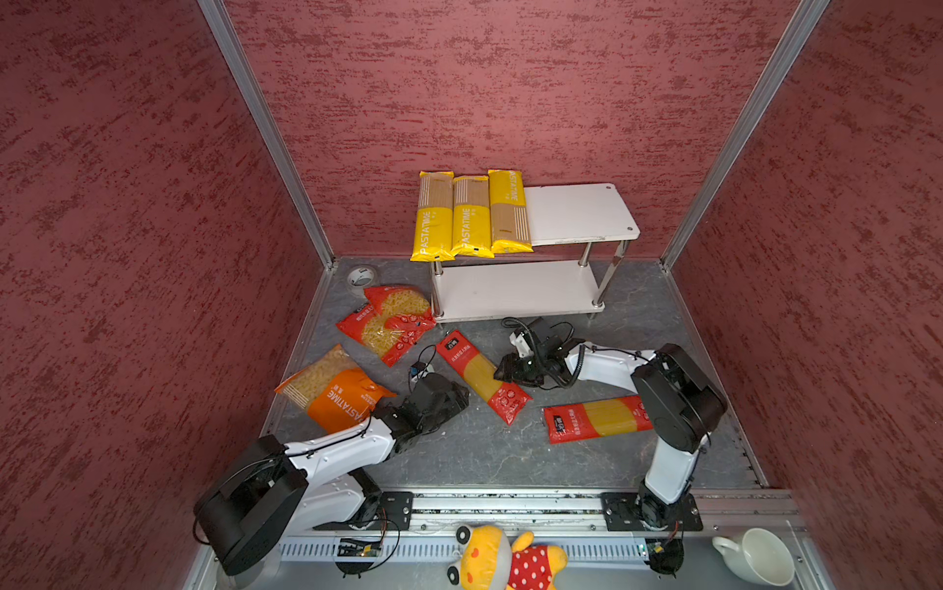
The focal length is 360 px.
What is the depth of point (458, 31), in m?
0.745
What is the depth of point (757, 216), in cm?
87.3
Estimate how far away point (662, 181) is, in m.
1.035
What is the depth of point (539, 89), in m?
0.831
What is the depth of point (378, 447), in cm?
57.7
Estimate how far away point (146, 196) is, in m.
0.592
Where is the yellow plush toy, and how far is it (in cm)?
(487, 558), 64.2 cm
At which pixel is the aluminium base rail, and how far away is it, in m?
(409, 548), 0.715 m
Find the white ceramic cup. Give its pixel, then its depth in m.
(758, 556), 0.699 m
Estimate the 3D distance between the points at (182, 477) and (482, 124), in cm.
97.9
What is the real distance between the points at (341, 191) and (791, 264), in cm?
116.1
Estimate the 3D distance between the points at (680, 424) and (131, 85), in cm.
97.7
